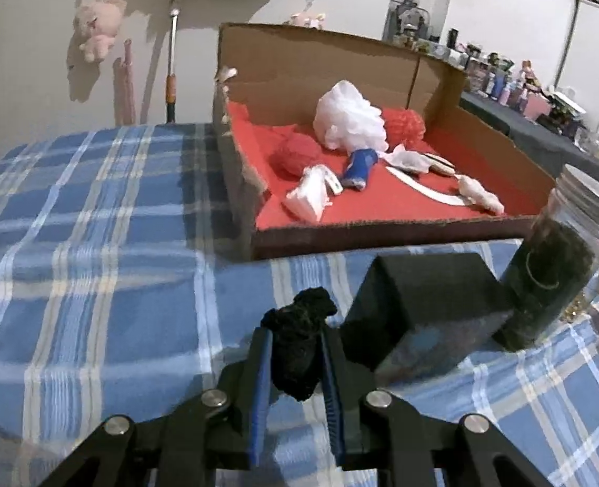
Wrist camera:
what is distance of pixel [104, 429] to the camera approximately 2.4 in
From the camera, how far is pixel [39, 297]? approximately 6.2 in
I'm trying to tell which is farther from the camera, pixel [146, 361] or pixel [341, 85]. pixel [341, 85]
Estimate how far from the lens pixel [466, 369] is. approximately 6.5 in
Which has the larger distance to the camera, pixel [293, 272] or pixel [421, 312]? pixel [293, 272]
